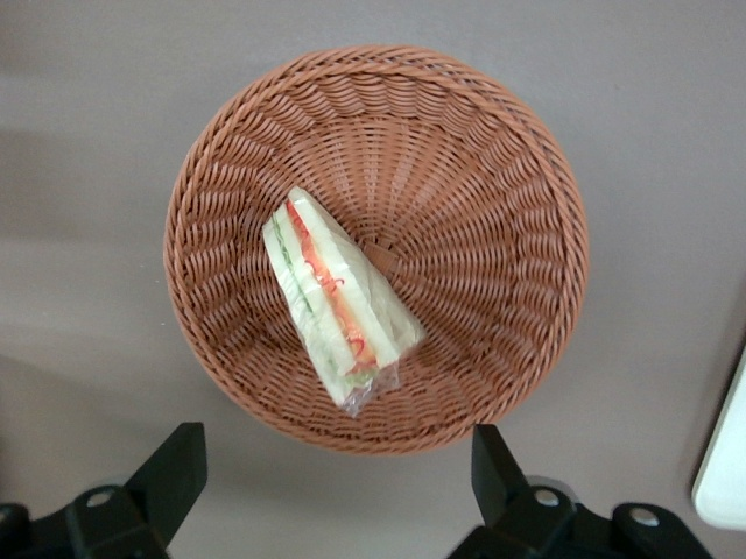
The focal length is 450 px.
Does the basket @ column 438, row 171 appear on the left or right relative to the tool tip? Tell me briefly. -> Right, judging by the image.
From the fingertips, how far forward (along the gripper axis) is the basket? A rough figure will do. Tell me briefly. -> 0.19 meters in the pointing direction.
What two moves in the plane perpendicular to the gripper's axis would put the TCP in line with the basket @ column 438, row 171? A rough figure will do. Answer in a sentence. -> Move the gripper 0.06 meters to the right and 0.11 meters up.
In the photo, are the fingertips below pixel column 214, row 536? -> No.
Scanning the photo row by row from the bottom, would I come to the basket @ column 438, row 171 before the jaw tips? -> No.
